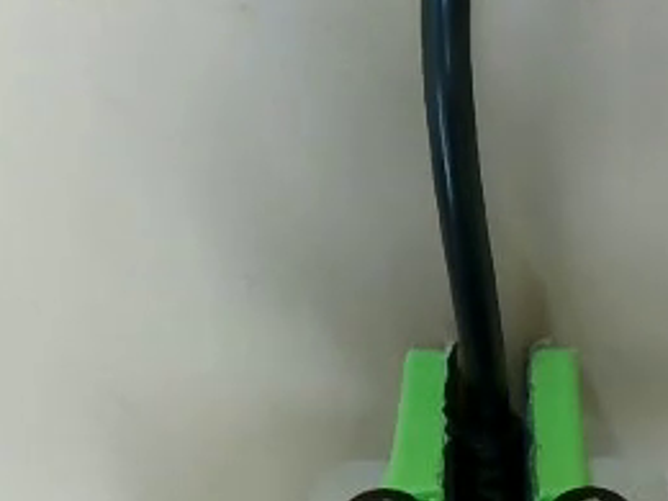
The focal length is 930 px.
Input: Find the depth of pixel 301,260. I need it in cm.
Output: The camera is 16.0 centimeters from pixel 301,260.
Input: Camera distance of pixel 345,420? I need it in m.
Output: Around 0.166 meters.
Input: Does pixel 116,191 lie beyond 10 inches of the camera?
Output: No.
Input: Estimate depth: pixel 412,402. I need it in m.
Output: Maybe 0.131 meters.
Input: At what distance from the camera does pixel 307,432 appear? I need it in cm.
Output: Close to 16.7 centimeters.
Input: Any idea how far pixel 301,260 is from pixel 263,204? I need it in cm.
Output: Estimated: 1.2 centimeters.
